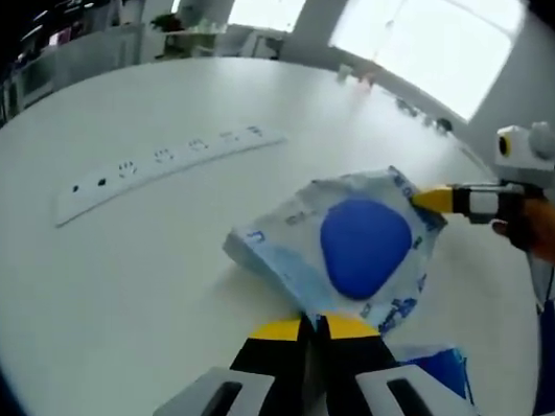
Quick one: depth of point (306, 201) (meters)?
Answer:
0.165
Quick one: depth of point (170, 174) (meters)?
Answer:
0.194
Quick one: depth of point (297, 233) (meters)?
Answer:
0.146
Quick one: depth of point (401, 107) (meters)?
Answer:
0.973
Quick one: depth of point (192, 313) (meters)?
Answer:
0.117
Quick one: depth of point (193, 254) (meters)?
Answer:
0.145
